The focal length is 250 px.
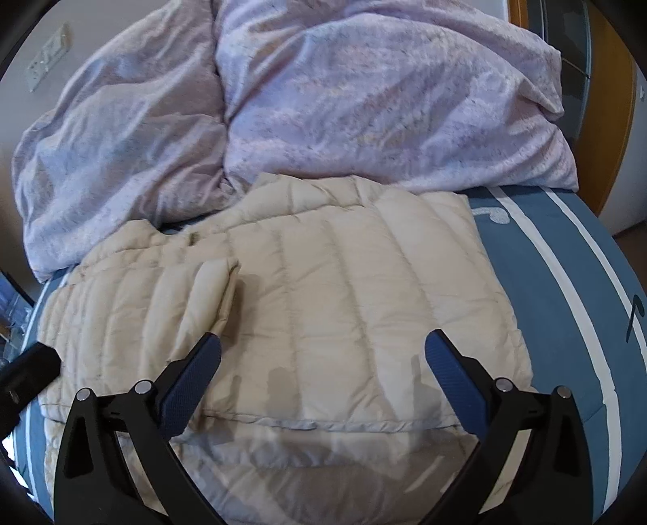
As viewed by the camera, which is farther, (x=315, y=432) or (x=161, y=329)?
(x=161, y=329)

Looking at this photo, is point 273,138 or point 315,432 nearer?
point 315,432

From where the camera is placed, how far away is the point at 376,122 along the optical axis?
9.20 inches

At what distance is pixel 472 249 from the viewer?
0.16m

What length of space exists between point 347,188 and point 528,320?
0.744ft

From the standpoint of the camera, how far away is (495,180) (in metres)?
0.26

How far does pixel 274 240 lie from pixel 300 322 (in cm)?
8.9

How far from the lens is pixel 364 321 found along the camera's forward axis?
0.16 m

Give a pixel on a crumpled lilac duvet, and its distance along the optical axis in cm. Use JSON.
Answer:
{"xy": [307, 101], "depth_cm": 22.7}

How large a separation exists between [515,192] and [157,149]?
0.51 metres

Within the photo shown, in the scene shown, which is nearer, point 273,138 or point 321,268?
point 321,268

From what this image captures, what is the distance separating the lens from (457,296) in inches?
5.53

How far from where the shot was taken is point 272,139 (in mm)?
267

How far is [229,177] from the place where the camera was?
11.75 inches

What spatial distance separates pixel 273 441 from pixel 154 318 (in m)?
0.12

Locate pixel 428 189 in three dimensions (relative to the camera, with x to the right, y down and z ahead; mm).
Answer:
(127, -87, 274)

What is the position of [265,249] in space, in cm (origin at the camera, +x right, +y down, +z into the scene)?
(-5.2, -1.0, 22.2)

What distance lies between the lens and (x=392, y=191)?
0.25m
